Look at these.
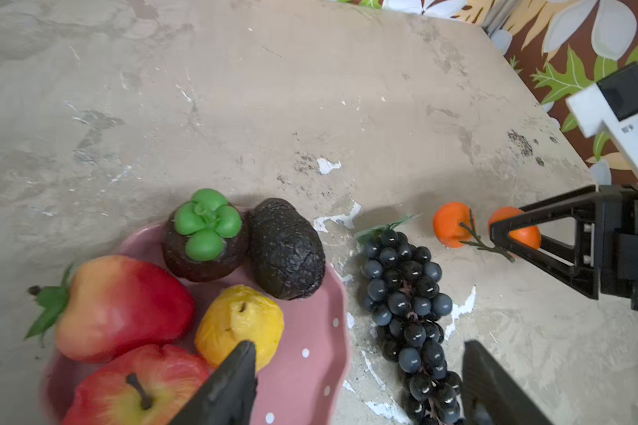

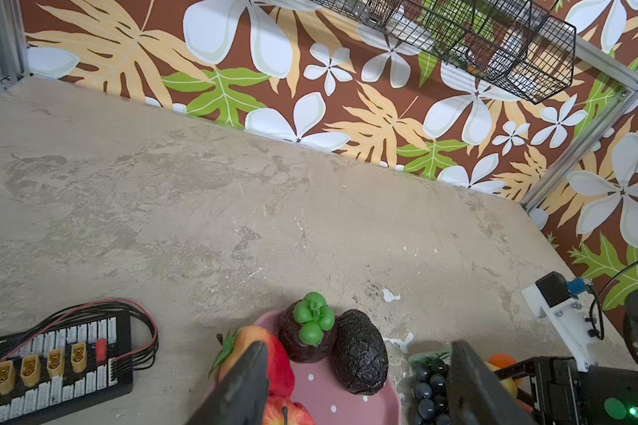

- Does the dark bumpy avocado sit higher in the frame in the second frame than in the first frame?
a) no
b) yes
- a) no
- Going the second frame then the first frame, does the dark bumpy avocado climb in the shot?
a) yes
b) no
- a) yes
